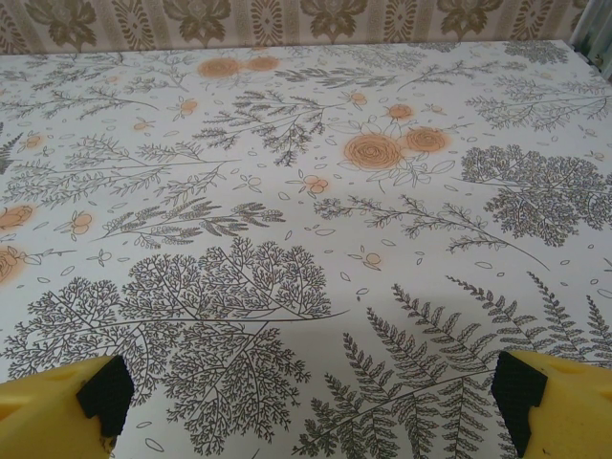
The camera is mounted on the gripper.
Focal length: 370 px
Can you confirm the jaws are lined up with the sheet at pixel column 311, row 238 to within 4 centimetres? Yes.
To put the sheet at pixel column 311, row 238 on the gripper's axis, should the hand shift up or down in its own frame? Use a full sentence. To aim directly at the sheet at pixel column 311, row 238, the end effector must shift, in its own frame, down.
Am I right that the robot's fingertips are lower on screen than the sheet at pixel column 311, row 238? Yes.
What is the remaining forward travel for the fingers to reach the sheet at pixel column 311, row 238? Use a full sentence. Projected onto the approach axis, the distance from the fingertips to the sheet at pixel column 311, row 238 comes to 0.122 metres.
